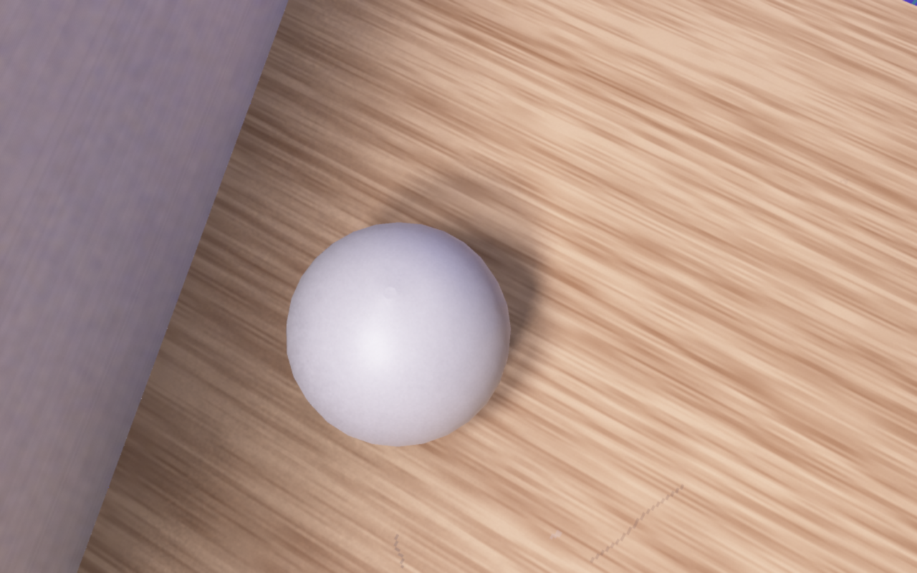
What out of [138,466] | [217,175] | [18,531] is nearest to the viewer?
[18,531]

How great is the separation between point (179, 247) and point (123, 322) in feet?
0.107

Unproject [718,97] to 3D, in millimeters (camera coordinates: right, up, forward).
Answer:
(86, 62, 265)

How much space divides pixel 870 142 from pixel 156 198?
0.219 m

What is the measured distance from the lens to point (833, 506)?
0.217 m

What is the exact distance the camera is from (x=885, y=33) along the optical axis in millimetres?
275

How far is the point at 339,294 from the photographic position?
182mm

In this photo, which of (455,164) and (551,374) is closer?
(551,374)

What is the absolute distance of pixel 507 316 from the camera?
0.201 metres

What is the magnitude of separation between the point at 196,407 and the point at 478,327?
0.093 meters

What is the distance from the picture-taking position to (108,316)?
202 millimetres

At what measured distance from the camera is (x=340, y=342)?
18.0 centimetres

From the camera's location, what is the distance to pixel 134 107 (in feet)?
0.638

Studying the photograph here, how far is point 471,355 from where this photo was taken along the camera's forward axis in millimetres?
184

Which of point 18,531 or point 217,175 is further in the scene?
point 217,175

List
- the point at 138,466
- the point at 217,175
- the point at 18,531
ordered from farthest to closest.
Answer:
1. the point at 217,175
2. the point at 138,466
3. the point at 18,531

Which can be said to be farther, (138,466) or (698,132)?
(698,132)

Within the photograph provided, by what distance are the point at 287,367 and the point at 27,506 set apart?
0.074 meters

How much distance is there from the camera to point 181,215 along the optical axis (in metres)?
0.232

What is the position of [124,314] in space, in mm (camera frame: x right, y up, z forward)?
(-87, -7, 210)

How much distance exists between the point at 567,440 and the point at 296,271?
0.095m

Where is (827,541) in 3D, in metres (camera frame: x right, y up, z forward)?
(0.098, -0.068, 0.214)

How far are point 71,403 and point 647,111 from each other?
19.0 cm
